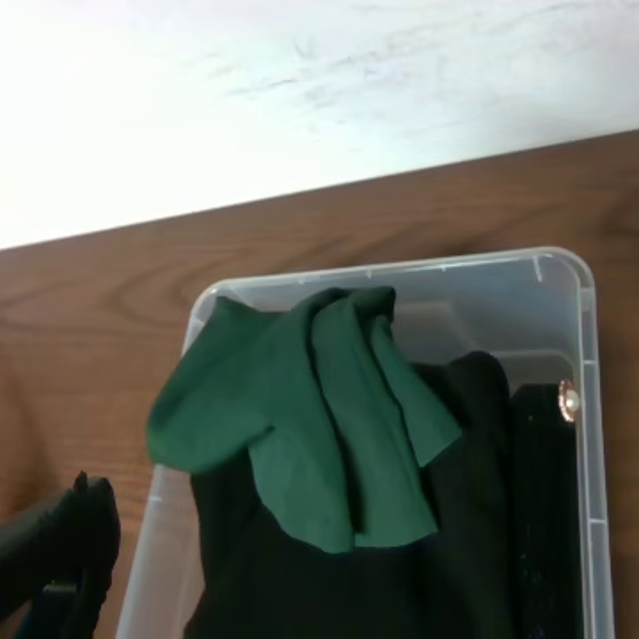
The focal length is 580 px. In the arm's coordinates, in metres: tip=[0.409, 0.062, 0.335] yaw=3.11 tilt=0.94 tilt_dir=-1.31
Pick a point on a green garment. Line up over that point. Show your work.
Green garment: at (295, 387)
Where the gripper would land: (565, 578)
Error right in the picture ≈ -0.129 m
Error up in the picture ≈ 0.096 m
Picture right, in the arm's axes = (cos(yaw), sin(yaw)) = (cos(3.11), sin(3.11)) = (-1.000, 0.032)
Picture up, in the arm's axes = (-sin(yaw), cos(yaw)) = (-0.032, -1.000)
Move = error right × picture right + error up × picture up = -0.129 × (-1.000, 0.032) + 0.096 × (-0.032, -1.000) = (0.126, -0.100) m
Goal = tip + move = (0.409, 0.062) + (0.126, -0.100) = (0.535, -0.038) m
Length of the move = √(0.126² + (-0.100)²) = 0.161 m
Already lined up (within 0.02 m)? 0.161 ≥ 0.02, so no
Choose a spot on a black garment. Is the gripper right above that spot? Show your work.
Black garment: at (426, 588)
Where the gripper would land: (565, 578)
Error right in the picture ≈ -0.068 m
Error up in the picture ≈ -0.005 m
Picture right, in the arm's axes = (cos(yaw), sin(yaw)) = (cos(3.11), sin(3.11)) = (-1.000, 0.032)
Picture up, in the arm's axes = (-sin(yaw), cos(yaw)) = (-0.032, -1.000)
Move = error right × picture right + error up × picture up = -0.068 × (-1.000, 0.032) + (-0.005) × (-0.032, -1.000) = (0.068, 0.003) m
Goal = tip + move = (0.409, 0.062) + (0.068, 0.003) = (0.477, 0.065) m
Length of the move = √(0.068² + 0.003²) = 0.068 m
Lined up (within 0.02 m)? 0.068 ≥ 0.02, so no
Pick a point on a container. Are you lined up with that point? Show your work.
Container: at (497, 302)
Where the gripper would land: (565, 578)
Error right in the picture ≈ -0.031 m
Error up in the picture ≈ 0.178 m
Picture right, in the arm's axes = (cos(yaw), sin(yaw)) = (cos(3.11), sin(3.11)) = (-1.000, 0.032)
Picture up, in the arm's axes = (-sin(yaw), cos(yaw)) = (-0.032, -1.000)
Move = error right × picture right + error up × picture up = -0.031 × (-1.000, 0.032) + 0.178 × (-0.032, -1.000) = (0.025, -0.179) m
Goal = tip + move = (0.409, 0.062) + (0.025, -0.179) = (0.434, -0.117) m
Length of the move = √(0.025² + (-0.179)²) = 0.181 m
Lined up (within 0.02 m)? 0.181 ≥ 0.02, so no
